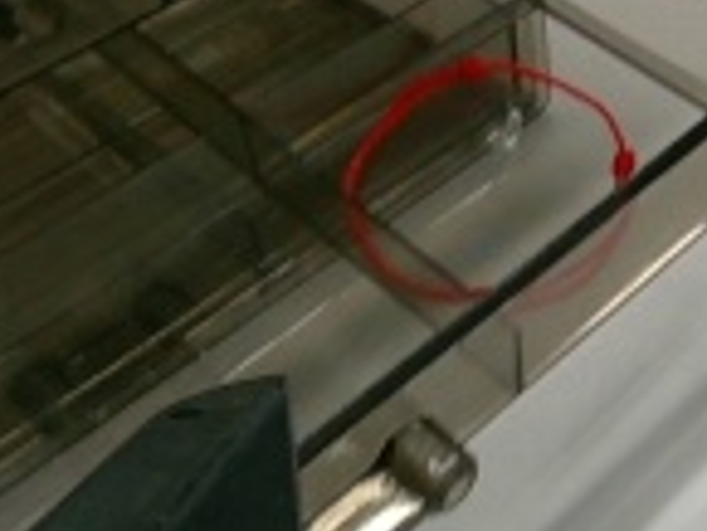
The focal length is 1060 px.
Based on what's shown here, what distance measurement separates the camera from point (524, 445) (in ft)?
0.644

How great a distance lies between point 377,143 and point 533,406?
65mm

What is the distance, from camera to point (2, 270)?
190 millimetres

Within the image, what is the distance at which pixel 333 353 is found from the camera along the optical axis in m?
0.221

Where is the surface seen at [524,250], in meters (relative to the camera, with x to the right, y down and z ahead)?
(0.037, -0.003, 0.230)

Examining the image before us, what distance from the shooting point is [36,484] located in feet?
0.687

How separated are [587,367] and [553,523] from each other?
0.117ft

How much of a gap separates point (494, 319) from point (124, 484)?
74mm

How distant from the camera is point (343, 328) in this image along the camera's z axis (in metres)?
0.225

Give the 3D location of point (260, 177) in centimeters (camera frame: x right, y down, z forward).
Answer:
(-1.6, -1.6, 21.2)

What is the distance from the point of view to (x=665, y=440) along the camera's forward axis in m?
0.190

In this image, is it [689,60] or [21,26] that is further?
[689,60]

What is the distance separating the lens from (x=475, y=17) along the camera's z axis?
0.229 metres

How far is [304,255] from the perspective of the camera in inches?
9.09

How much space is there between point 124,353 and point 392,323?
51mm

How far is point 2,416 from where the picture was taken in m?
0.202

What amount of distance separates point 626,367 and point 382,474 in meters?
0.079

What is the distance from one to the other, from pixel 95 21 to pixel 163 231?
43 mm

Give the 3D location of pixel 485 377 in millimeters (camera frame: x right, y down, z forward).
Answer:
(19, 16, 154)
